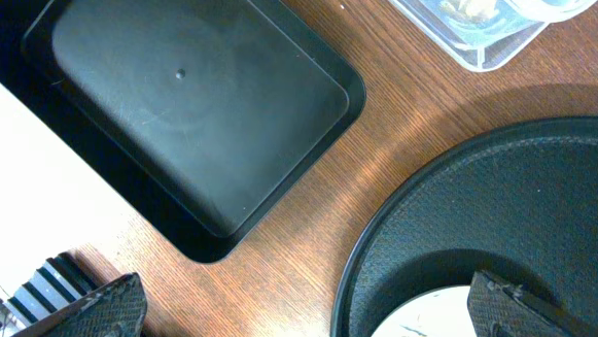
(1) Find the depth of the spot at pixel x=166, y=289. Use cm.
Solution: 30.6 centimetres
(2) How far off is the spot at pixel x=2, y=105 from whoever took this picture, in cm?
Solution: 30.5 centimetres
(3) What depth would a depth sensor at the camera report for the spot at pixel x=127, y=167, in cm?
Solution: 28.9 centimetres
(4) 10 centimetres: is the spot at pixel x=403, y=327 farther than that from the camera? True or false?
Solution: true
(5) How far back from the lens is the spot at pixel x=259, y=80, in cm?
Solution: 27.8 centimetres
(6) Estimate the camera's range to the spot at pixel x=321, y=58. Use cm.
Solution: 26.7 centimetres
